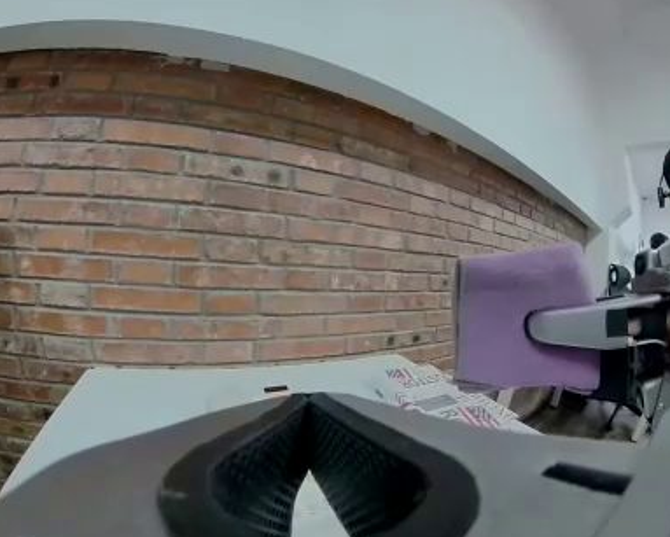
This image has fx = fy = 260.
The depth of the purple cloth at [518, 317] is 19.4 cm.
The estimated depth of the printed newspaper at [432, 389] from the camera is 50.2 cm.
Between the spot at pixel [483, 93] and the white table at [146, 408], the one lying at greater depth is the spot at pixel [483, 93].
